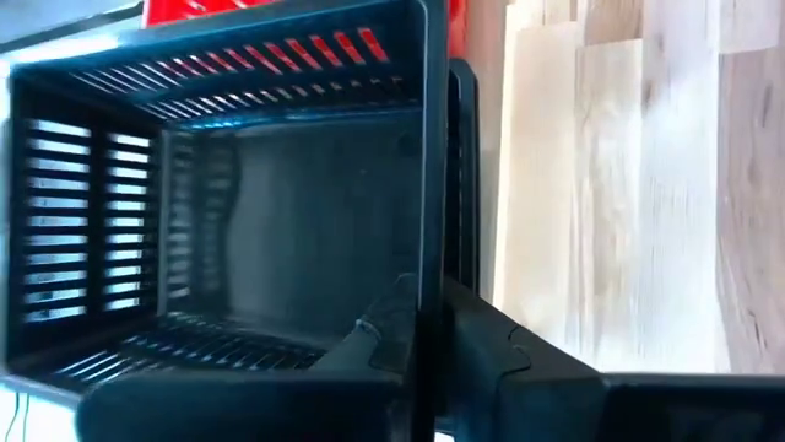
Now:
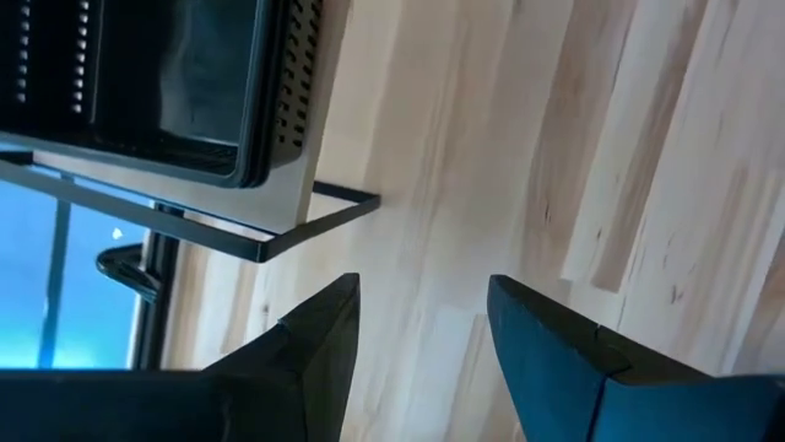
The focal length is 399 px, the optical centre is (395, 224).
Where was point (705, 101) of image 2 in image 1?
out of view
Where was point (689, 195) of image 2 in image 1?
out of view
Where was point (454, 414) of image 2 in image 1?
out of view
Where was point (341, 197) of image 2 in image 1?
hidden
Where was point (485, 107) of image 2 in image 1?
[634, 216]
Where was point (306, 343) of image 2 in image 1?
on the gripper
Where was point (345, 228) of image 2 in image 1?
hidden
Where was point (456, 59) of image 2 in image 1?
[586, 169]
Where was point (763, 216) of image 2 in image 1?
out of view
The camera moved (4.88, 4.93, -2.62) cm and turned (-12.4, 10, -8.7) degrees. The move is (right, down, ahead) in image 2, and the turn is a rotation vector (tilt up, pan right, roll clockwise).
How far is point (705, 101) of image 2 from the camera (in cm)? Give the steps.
In image 1: out of view, so can't triangulate
Depth by eye ~ 28.5 cm
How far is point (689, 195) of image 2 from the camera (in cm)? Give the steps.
In image 1: out of view, so can't triangulate
Depth by eye ~ 29.2 cm
